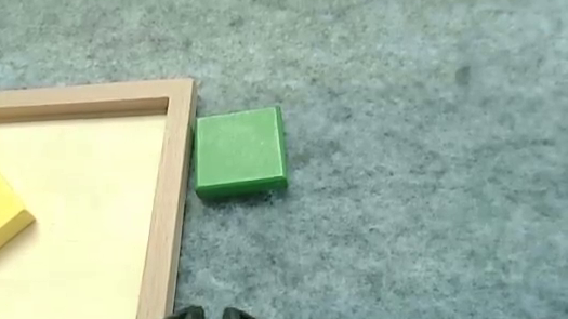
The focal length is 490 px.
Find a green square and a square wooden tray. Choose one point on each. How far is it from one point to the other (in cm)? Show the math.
Green square: pixel (239, 146), depth ≈ 18.8 cm
Square wooden tray: pixel (95, 157), depth ≈ 20.7 cm
Gap across the image ≈ 6.1 cm
Depth gap = 20.7 − 18.8 = 1.9 cm
Distance = √(gap across the image² + depth gap²) = √(6.1² + 1.9²) = 6.4 cm
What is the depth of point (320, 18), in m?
0.221
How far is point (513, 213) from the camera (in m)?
0.168
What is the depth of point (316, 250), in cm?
17.5
